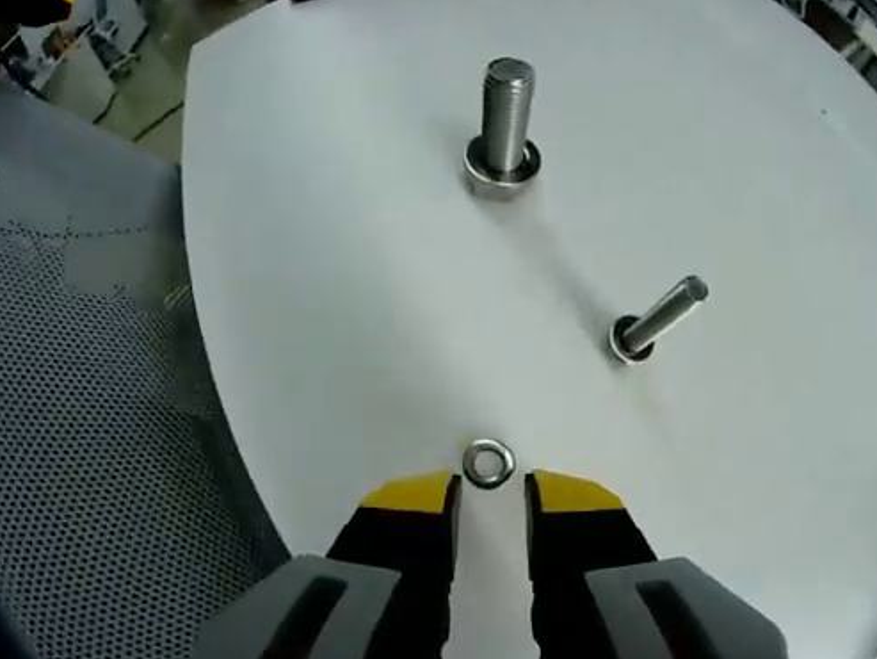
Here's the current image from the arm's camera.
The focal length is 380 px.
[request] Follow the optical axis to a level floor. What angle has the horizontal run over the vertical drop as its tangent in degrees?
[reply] 19
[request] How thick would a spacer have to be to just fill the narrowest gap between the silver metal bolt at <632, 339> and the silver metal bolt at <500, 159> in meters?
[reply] 0.072
